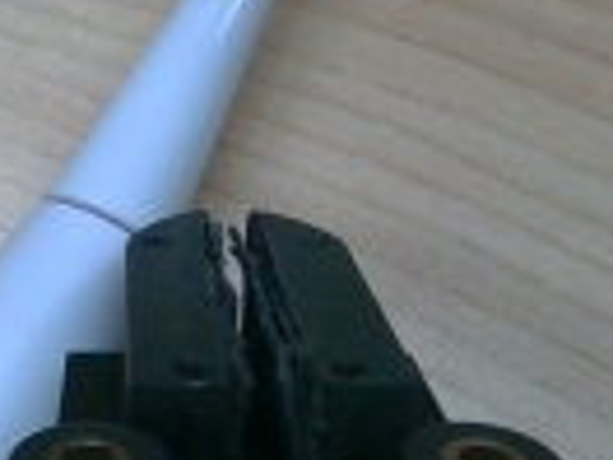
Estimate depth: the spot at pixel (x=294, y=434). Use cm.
7.7 cm
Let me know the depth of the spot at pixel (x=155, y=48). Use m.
0.129 m
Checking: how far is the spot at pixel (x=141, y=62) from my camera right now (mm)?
128 mm
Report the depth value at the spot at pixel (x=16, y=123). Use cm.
12.8 cm
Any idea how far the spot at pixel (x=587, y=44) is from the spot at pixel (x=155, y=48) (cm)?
5.6 cm
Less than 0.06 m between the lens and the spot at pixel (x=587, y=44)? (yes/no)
no
